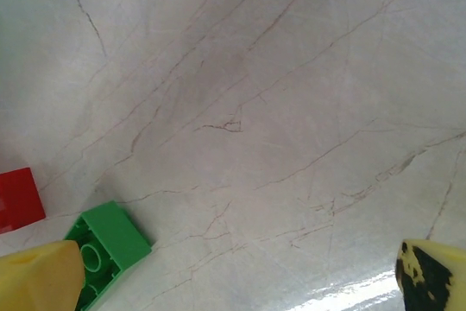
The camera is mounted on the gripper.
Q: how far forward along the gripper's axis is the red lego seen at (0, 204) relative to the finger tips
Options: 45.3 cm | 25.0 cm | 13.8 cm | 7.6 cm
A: 7.6 cm
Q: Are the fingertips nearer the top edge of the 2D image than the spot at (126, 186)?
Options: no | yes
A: no
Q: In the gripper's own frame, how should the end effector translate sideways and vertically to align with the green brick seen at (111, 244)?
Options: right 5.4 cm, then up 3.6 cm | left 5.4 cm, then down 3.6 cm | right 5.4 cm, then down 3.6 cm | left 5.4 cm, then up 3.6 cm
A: left 5.4 cm, then down 3.6 cm
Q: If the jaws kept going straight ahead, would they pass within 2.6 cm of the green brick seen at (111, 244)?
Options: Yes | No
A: No
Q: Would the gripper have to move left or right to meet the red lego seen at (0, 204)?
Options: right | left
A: left
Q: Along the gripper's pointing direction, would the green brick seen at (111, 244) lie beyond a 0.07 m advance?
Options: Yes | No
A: No
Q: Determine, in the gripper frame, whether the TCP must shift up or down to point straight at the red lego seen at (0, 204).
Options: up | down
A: down
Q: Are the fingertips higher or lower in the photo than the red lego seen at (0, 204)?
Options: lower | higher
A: lower
